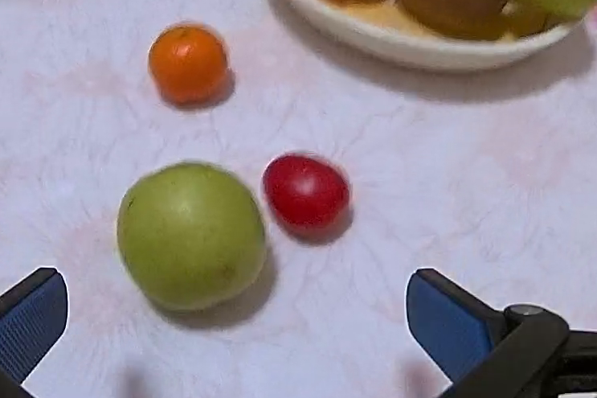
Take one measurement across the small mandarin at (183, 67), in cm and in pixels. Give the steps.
True span ≈ 3.6 cm
Endpoints: (150, 74), (228, 58)
Span in pixels = √((228 − 150)² + (74 − 58)²) = 80 px
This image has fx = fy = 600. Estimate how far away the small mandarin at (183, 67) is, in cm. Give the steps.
Distance = focal length × true span / span in pixels = 600 × 3.6 / 80 = 27.0 cm
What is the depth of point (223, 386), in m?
0.199
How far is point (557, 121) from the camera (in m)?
0.270
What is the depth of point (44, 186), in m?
0.257
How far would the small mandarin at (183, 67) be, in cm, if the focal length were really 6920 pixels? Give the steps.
Distance = focal length × true span / span in pixels = 6920 × 3.6 / 80 = 311.4 cm
